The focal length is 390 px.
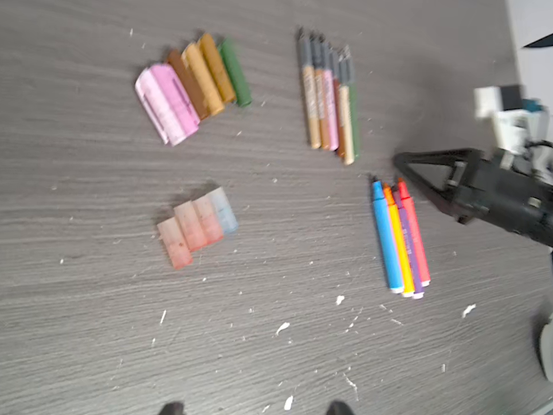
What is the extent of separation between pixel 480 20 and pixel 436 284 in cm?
45.9

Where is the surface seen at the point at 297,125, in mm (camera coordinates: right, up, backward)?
(21, 79, -399)

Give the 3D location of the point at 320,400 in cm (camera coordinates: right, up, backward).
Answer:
(4.0, -16.9, -36.4)

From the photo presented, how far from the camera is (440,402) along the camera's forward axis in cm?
47.0

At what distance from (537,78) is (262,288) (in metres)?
0.744

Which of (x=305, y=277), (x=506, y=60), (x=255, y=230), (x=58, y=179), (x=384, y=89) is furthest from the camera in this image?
(x=506, y=60)

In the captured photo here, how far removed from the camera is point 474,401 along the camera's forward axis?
0.509 metres

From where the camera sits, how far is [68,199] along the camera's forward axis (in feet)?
0.854

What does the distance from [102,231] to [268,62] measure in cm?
22.5

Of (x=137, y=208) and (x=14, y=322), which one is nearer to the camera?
(x=14, y=322)

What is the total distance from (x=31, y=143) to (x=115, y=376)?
16.1 cm

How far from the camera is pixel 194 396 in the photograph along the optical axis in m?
0.294

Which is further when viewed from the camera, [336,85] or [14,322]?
[336,85]

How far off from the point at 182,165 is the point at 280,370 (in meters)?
0.189

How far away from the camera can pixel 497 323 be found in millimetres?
570

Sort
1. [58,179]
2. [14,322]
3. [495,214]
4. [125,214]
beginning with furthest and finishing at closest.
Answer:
[495,214], [125,214], [58,179], [14,322]

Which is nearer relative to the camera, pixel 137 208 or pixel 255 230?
pixel 137 208

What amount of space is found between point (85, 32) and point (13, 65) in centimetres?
5.8

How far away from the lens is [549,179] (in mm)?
456

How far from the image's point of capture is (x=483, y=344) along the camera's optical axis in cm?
53.9

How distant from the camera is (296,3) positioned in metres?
0.424

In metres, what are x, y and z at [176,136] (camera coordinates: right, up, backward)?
(-0.081, 0.054, -0.305)

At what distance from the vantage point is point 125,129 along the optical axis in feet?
0.956
